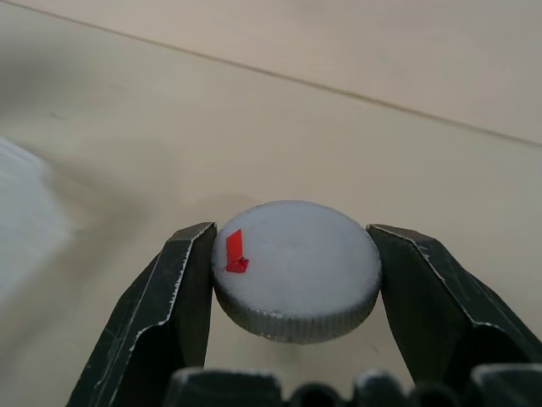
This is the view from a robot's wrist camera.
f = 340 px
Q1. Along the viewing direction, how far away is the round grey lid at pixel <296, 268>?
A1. 8.3 centimetres

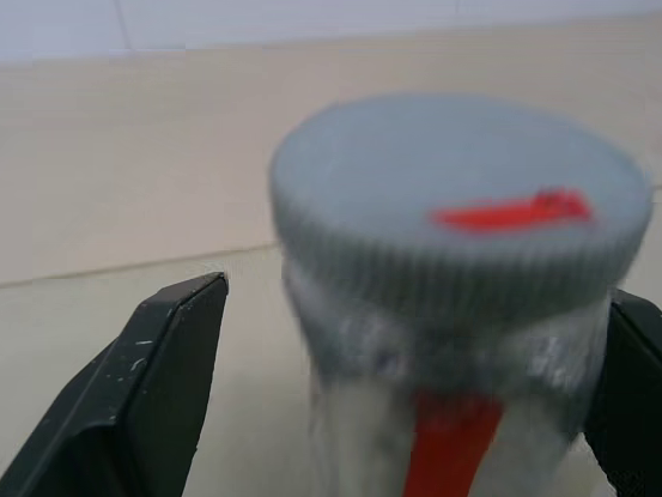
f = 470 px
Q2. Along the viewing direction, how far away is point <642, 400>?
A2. 6.8 centimetres

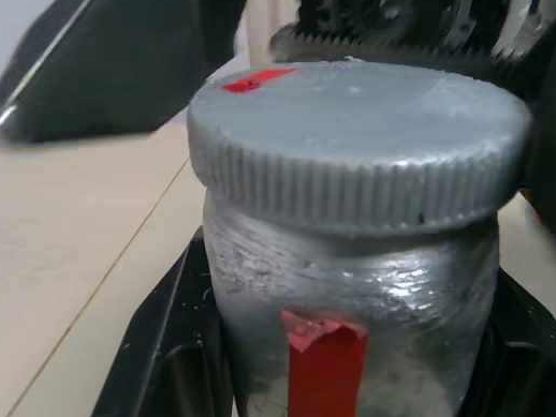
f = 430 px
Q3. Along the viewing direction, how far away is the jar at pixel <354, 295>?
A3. 5.4 centimetres

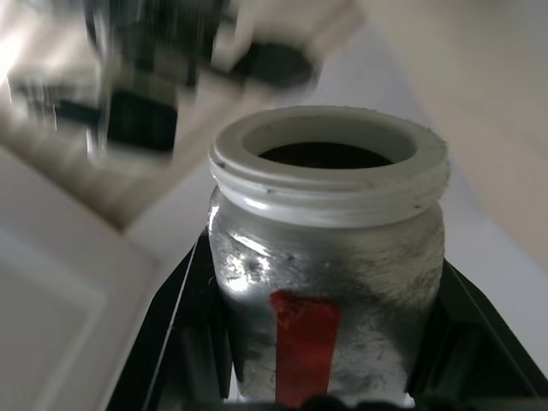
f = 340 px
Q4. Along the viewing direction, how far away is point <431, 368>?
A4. 6.7 centimetres

